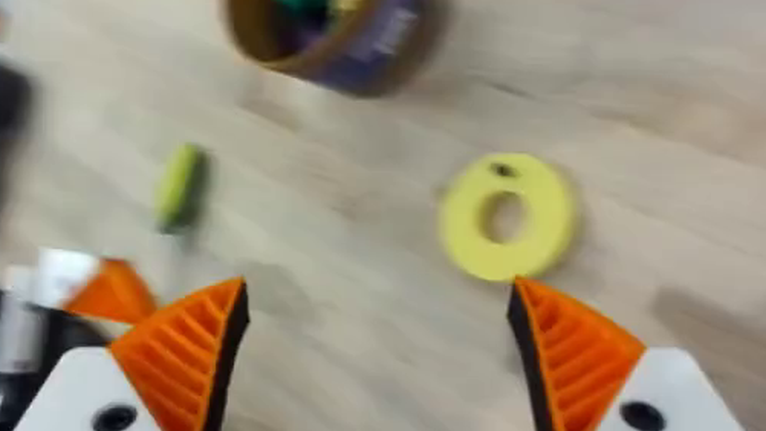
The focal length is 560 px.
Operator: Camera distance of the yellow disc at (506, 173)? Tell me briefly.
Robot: 39.1 cm from the camera.
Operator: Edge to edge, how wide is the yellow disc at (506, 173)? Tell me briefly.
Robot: The yellow disc at (506, 173): about 9.2 cm.
